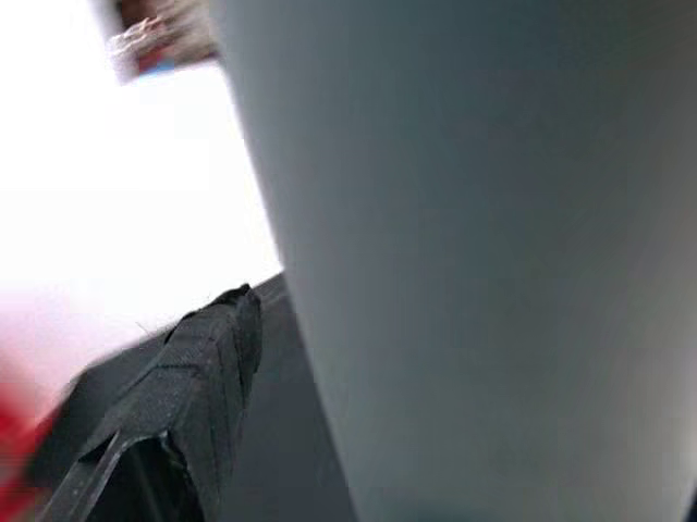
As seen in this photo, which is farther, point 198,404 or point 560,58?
point 198,404

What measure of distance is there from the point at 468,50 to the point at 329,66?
1.1 cm

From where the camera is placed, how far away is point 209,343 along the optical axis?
0.247ft

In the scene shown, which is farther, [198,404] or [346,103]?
[198,404]

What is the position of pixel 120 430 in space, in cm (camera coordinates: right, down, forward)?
(-3.2, 2.4, 6.1)

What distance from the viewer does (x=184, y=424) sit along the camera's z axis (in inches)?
2.41

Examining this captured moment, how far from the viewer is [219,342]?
7.7 centimetres

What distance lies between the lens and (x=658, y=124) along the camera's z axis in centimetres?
3.4

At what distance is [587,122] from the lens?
0.110ft

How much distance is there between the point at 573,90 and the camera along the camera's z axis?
32 mm

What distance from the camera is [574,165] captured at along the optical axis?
35mm

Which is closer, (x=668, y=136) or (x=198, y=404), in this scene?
(x=668, y=136)

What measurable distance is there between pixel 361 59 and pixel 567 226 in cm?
2.3

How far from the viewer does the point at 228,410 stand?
0.074 metres

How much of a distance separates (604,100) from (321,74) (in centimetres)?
2.2

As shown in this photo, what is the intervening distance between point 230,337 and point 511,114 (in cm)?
6.5

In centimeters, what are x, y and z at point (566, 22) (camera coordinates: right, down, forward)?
(1.5, -1.6, 3.0)

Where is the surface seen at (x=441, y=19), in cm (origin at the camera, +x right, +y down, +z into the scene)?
(0.6, -1.7, 3.2)

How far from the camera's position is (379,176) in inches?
1.62
